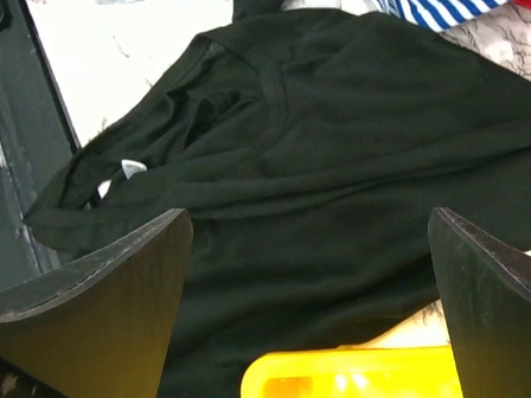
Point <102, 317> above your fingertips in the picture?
no

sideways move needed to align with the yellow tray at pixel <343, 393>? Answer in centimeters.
right 1.7 cm

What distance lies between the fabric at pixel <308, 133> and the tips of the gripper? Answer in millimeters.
around 152 mm

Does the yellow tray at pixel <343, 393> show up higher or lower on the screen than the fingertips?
lower

